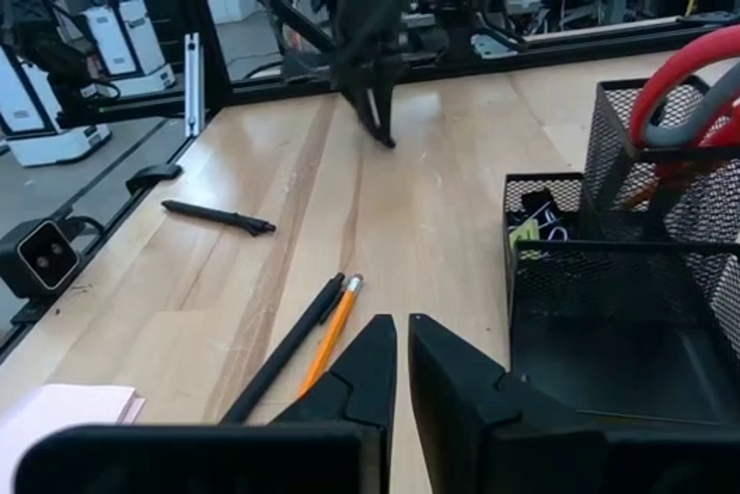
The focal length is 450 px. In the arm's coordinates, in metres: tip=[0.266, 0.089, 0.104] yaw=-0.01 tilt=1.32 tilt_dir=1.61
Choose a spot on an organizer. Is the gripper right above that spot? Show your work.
Organizer: at (655, 334)
Going straight down, the gripper lands: below the picture
Gap right in the picture ≈ 0.132 m
Gap up in the picture ≈ 0.093 m
Picture right, in the arm's axes = (cos(yaw), sin(yaw)) = (cos(-0.01), sin(-0.01)) = (1.000, -0.010)
Picture up, in the arm's axes = (-sin(yaw), cos(yaw)) = (0.010, 1.000)
Move = gap right × picture right + gap up × picture up = 0.132 × (1.000, -0.010) + 0.093 × (0.010, 1.000) = (0.133, 0.092) m
New position = tip + move = (0.266, 0.089) + (0.133, 0.092) = (0.399, 0.181) m
Length of the move = √(0.133² + 0.092²) = 0.162 m
Lined up (within 0.02 m)? 0.162 ≥ 0.02, so no
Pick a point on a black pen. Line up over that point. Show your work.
Black pen: at (321, 306)
Going straight down, the gripper lands: below the picture
Gap right in the picture ≈ -0.052 m
Gap up in the picture ≈ 0.140 m
Picture right, in the arm's axes = (cos(yaw), sin(yaw)) = (cos(-0.01), sin(-0.01)) = (1.000, -0.010)
Picture up, in the arm's axes = (-sin(yaw), cos(yaw)) = (0.010, 1.000)
Move = gap right × picture right + gap up × picture up = -0.052 × (1.000, -0.010) + 0.140 × (0.010, 1.000) = (-0.051, 0.141) m
New position = tip + move = (0.266, 0.089) + (-0.051, 0.141) = (0.215, 0.230) m
Length of the move = √((-0.051)² + 0.141²) = 0.150 m
Lined up already (within 0.02 m)? 0.150 ≥ 0.02, so no
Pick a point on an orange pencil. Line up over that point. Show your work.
Orange pencil: at (325, 350)
Going straight down, the gripper lands: below the picture
Gap right in the picture ≈ -0.047 m
Gap up in the picture ≈ 0.103 m
Picture right, in the arm's axes = (cos(yaw), sin(yaw)) = (cos(-0.01), sin(-0.01)) = (1.000, -0.010)
Picture up, in the arm's axes = (-sin(yaw), cos(yaw)) = (0.010, 1.000)
Move = gap right × picture right + gap up × picture up = -0.047 × (1.000, -0.010) + 0.103 × (0.010, 1.000) = (-0.046, 0.103) m
New position = tip + move = (0.266, 0.089) + (-0.046, 0.103) = (0.220, 0.192) m
Length of the move = √((-0.046)² + 0.103²) = 0.113 m
Lined up already (within 0.02 m)? 0.113 ≥ 0.02, so no
